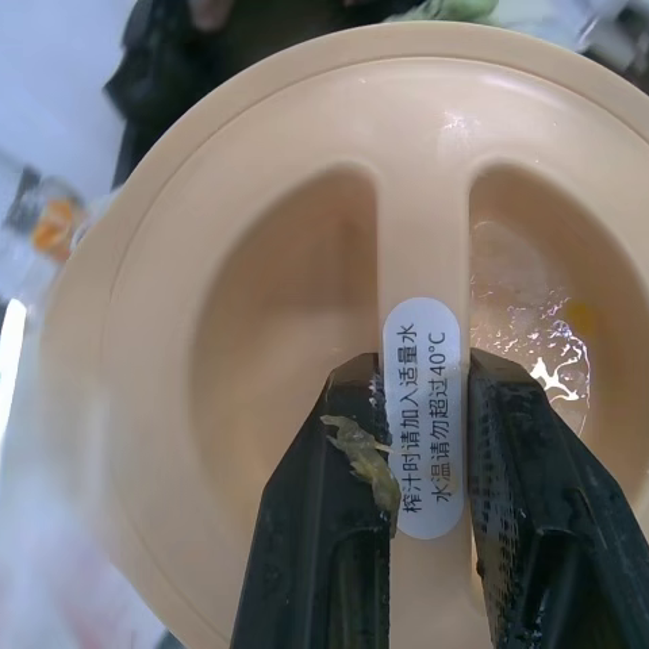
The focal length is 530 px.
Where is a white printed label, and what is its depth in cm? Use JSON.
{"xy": [421, 330], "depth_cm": 9.0}
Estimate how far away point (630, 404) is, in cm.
10.4
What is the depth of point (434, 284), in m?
0.091
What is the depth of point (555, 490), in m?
0.065
